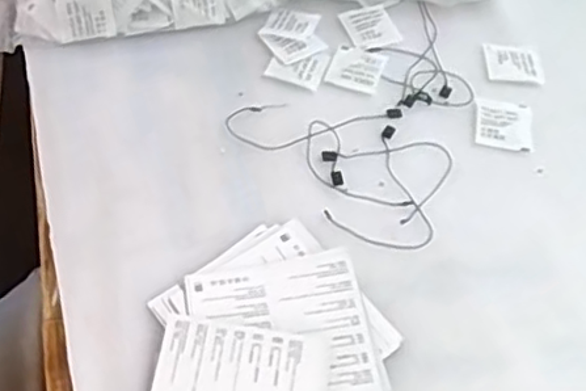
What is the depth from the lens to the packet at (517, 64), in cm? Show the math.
Edges: (484, 62), (542, 67)
Physical span across the view ≈ 4.5 cm
Span in the image = √((542 − 484)² + (67 − 62)²) = 58 px
Focal length ≈ 740 px
Distance from the camera = focal length × physical span ÷ span in the image = 740 × 4.5 ÷ 58 = 57.4 cm
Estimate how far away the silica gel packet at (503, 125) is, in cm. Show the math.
Edges: (474, 125), (532, 125)
Physical span across the view ≈ 4.3 cm
Span in the image = 532 − 474 = 58 px
Distance from the camera = focal length × physical span ÷ span in the image = 740 × 4.3 ÷ 58 = 54.9 cm
